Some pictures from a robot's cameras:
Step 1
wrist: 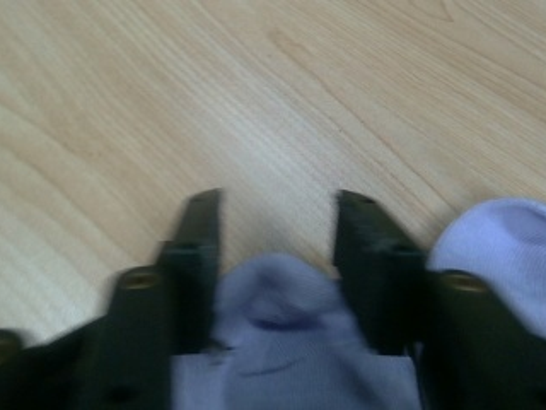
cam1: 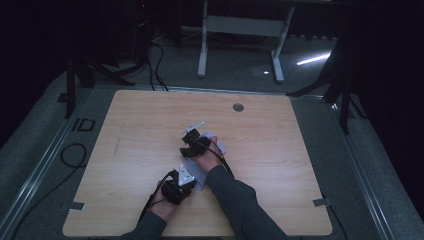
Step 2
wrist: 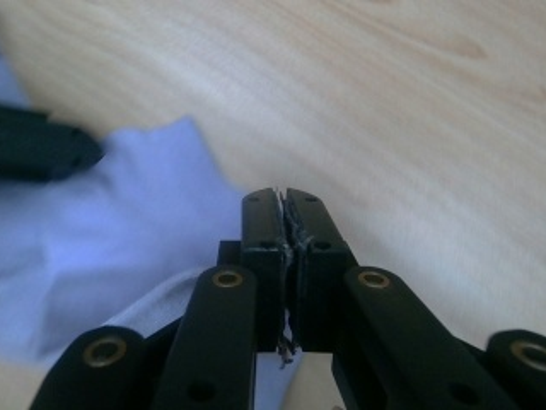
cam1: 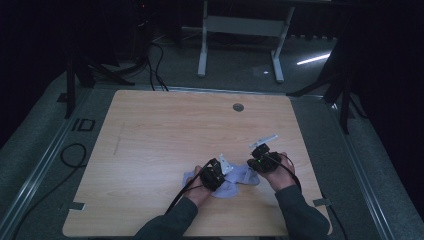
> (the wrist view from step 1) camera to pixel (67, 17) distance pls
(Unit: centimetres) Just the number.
15.5
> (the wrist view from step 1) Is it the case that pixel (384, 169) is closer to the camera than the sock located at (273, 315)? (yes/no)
No
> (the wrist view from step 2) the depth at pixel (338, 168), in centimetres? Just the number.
16.3
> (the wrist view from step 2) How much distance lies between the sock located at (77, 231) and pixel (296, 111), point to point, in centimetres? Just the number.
10.5
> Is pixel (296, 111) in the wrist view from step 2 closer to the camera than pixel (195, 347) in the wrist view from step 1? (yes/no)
No
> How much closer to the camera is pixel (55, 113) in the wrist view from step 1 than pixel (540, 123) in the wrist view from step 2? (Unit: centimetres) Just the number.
3.8
